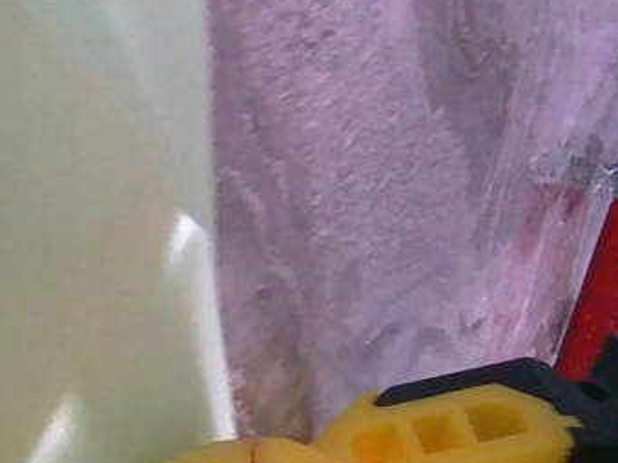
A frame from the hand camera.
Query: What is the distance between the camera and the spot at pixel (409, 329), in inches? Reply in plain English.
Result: The distance from the camera to the spot at pixel (409, 329) is 7.7 inches.
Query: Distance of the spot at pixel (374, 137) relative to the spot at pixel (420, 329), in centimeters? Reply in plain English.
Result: Taking depth into account, the spot at pixel (420, 329) and the spot at pixel (374, 137) are 8.0 centimeters apart.
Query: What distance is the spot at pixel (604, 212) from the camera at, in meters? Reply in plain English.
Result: From the lens, the spot at pixel (604, 212) is about 0.498 meters away.
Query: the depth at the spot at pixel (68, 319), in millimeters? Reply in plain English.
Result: The depth of the spot at pixel (68, 319) is 78 millimeters.
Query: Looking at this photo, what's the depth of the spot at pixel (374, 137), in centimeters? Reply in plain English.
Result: The spot at pixel (374, 137) appears at a camera distance of 14.3 centimeters.
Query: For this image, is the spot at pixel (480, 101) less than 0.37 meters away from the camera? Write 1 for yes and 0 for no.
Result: 1
